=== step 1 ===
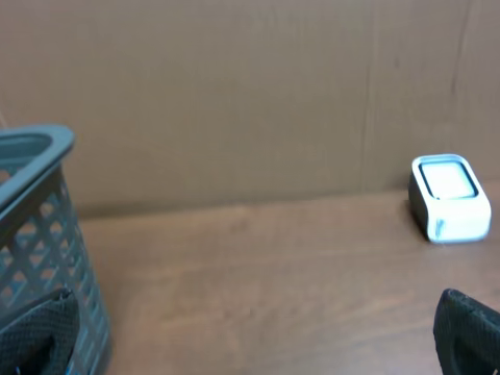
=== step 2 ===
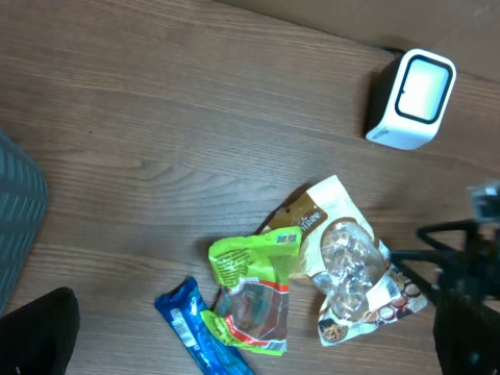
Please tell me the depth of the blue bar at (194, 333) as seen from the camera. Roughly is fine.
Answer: 0.41 metres
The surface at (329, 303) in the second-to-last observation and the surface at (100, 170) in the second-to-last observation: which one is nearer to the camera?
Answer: the surface at (329, 303) in the second-to-last observation
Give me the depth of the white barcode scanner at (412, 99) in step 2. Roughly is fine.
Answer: 0.46 metres
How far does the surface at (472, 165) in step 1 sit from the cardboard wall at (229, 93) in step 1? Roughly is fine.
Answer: 0.47 metres
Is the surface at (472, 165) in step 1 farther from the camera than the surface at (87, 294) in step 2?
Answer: yes
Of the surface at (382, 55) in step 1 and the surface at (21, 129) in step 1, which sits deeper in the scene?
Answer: the surface at (382, 55) in step 1
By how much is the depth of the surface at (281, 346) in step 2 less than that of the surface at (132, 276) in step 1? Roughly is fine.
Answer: 0.12 metres
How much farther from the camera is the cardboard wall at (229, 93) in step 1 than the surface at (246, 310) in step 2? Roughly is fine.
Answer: 0.16 metres
